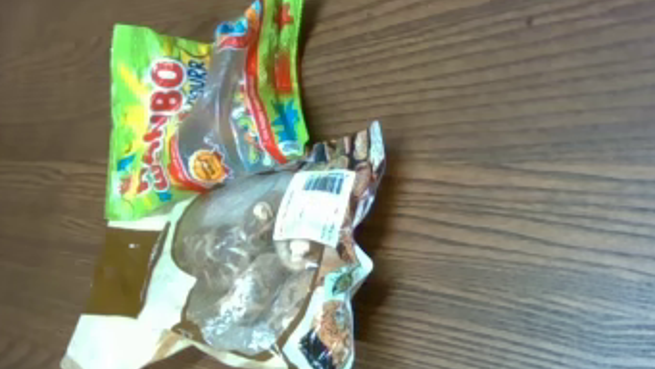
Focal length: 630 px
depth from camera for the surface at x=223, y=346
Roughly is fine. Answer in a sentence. Relative to the camera, the surface at x=223, y=346 sits at a depth of 33 cm.
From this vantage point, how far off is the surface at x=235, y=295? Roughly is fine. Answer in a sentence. The camera is separated from the surface at x=235, y=295 by 35 cm.
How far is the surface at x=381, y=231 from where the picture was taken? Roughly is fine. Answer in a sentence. Measured from the camera, the surface at x=381, y=231 is 36 cm away.
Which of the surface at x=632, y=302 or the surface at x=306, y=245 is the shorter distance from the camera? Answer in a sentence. The nearer to the camera, of the surface at x=632, y=302 and the surface at x=306, y=245, is the surface at x=632, y=302.
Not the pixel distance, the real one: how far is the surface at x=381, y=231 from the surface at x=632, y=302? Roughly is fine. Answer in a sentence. The estimated distance from the surface at x=632, y=302 to the surface at x=381, y=231 is 14 cm.
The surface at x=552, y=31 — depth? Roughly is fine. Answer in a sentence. The distance from the camera to the surface at x=552, y=31 comes out to 35 cm.
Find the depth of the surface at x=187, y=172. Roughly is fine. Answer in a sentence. The distance between the lens and the surface at x=187, y=172 is 42 cm.
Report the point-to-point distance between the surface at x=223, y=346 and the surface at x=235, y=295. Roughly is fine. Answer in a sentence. Between the surface at x=223, y=346 and the surface at x=235, y=295, the distance is 3 cm.
